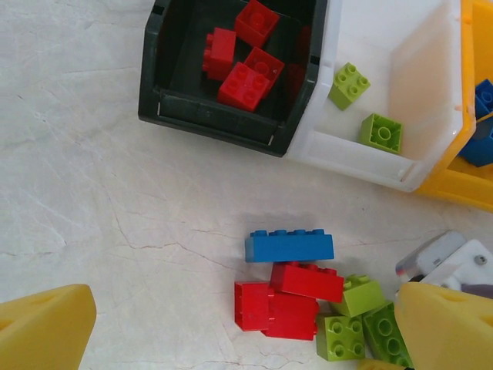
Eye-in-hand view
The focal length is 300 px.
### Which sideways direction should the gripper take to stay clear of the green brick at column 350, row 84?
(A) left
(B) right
A

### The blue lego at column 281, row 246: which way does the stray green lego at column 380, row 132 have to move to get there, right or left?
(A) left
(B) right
A

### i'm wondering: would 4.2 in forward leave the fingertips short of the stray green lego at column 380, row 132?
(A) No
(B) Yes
B

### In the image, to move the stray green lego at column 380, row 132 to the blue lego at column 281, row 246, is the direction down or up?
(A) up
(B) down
B

